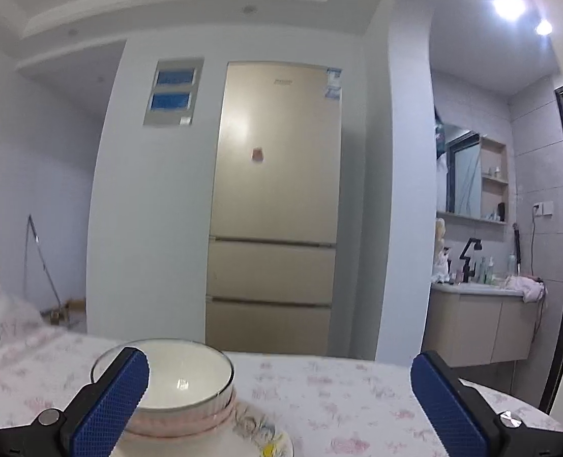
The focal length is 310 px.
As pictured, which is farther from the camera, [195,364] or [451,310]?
[451,310]

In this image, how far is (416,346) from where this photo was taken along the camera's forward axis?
51.66 inches

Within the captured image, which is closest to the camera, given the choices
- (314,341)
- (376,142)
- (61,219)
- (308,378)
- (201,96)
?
(308,378)

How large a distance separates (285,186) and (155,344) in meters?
1.035

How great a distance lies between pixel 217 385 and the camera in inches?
9.42

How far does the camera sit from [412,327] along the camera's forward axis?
1313 millimetres

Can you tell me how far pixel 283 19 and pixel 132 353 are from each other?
2.241 metres

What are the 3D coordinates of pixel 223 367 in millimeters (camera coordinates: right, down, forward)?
(-51, 122, 253)

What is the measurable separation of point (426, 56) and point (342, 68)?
61.1 centimetres

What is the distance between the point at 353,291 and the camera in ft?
5.697

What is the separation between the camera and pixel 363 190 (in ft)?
5.855

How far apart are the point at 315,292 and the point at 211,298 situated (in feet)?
1.396

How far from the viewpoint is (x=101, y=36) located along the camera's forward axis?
1.780 m

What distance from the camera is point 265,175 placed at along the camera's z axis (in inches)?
49.48

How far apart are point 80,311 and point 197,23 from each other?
10.361 ft

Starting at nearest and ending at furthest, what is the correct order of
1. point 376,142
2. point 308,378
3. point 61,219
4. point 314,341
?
1. point 308,378
2. point 314,341
3. point 376,142
4. point 61,219

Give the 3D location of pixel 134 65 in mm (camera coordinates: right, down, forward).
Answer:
(-999, -1159, 1781)

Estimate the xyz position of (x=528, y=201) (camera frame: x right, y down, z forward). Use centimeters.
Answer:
(172.6, -24.5, 168.0)

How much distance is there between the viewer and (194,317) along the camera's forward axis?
5.656 ft

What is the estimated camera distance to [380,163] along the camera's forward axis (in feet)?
5.004

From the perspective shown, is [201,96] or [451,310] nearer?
[451,310]

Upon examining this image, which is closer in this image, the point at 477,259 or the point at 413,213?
the point at 413,213

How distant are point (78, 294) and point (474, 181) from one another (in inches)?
161.84
